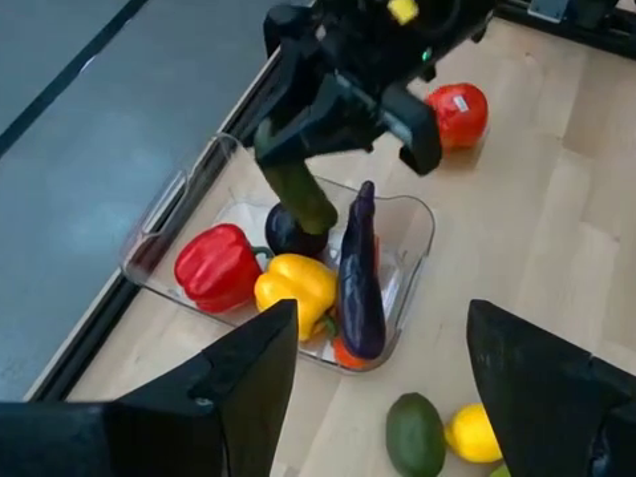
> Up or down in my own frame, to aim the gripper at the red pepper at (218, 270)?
down
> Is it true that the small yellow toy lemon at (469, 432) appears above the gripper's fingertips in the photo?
no
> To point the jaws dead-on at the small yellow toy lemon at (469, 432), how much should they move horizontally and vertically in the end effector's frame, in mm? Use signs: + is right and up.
95, -228
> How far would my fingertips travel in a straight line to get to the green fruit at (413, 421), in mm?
302
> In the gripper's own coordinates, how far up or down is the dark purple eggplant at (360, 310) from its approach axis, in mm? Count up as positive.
-128
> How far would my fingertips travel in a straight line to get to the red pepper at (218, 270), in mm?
329
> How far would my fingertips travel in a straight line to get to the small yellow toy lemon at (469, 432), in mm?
316
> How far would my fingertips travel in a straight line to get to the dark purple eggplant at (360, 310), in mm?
269
